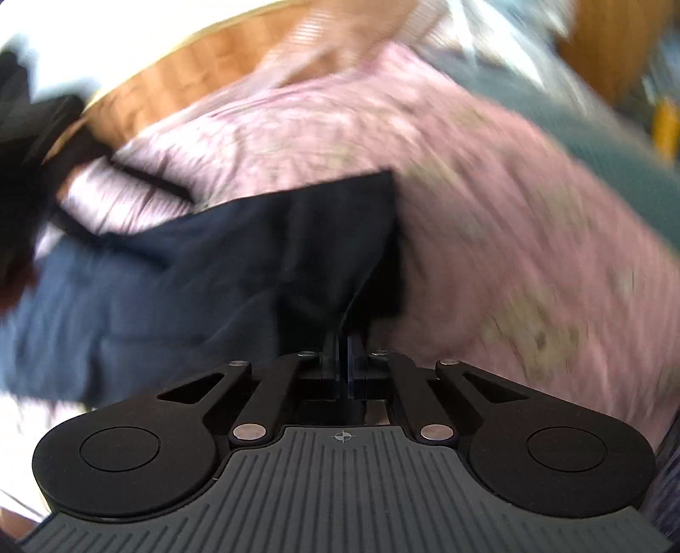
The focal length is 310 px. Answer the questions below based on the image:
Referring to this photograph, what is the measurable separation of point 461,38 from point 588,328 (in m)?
0.649

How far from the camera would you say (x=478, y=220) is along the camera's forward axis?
0.782ft

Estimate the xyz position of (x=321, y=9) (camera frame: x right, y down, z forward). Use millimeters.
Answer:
(-52, -561, 510)

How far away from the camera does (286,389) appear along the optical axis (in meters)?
0.074

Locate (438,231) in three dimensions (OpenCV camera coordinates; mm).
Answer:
(72, -32, 242)

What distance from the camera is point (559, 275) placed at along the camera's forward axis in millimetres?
186

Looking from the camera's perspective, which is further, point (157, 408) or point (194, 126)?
point (194, 126)

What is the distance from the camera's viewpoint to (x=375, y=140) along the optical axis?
36.5 centimetres

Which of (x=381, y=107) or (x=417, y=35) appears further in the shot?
(x=417, y=35)

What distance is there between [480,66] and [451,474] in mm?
680

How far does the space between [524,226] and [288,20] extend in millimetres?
650

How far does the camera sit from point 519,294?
0.187 metres

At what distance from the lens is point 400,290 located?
214 millimetres

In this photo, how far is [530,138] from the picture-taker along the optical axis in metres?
0.301

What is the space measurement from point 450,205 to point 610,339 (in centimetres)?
16.9

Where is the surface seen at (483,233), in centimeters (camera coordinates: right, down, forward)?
(10.5, -3.0, 22.8)

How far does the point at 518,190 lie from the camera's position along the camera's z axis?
0.824ft

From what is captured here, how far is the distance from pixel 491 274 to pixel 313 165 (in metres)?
0.240

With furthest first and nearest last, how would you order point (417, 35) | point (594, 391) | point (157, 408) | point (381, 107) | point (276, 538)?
point (417, 35), point (381, 107), point (594, 391), point (157, 408), point (276, 538)

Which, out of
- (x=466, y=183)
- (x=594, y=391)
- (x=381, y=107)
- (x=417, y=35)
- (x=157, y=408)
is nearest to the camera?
(x=157, y=408)

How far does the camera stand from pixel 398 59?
22.63 inches

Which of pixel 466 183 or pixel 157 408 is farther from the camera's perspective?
pixel 466 183

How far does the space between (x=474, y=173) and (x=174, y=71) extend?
2.262 feet
